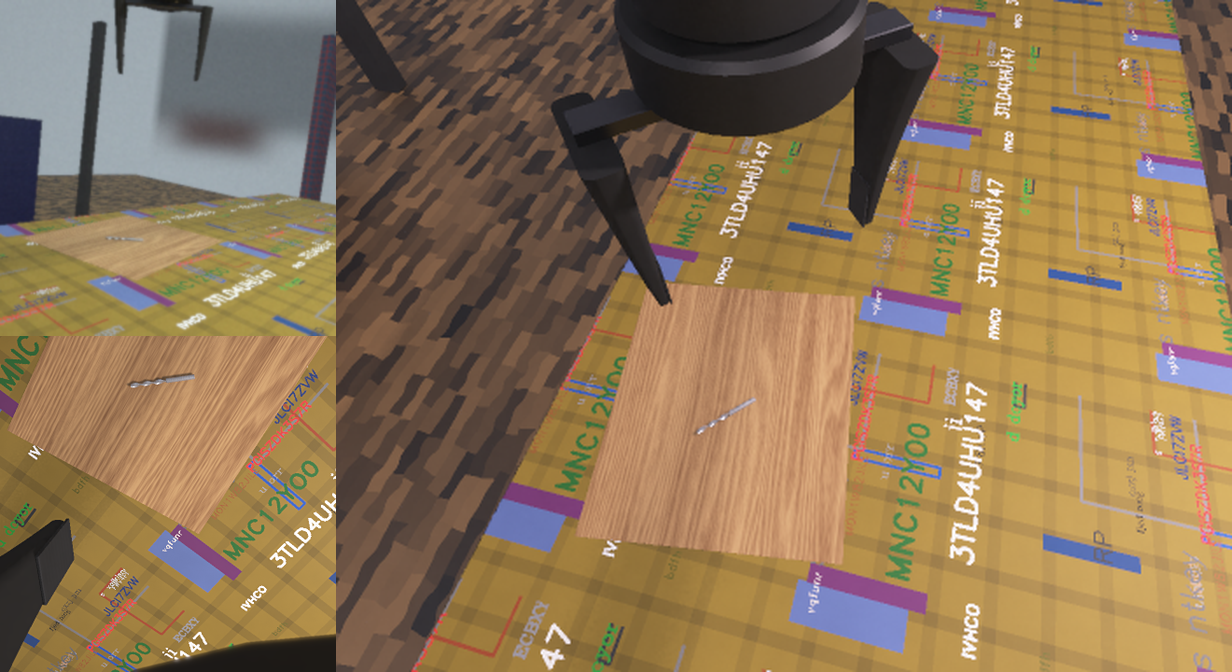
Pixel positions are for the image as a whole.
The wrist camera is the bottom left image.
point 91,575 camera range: 42.4 cm
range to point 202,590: 42.7 cm
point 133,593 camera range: 43.0 cm
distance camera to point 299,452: 37.5 cm
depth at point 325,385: 35.5 cm
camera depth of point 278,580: 42.2 cm
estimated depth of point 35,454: 38.4 cm
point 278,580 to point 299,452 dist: 14.5 cm
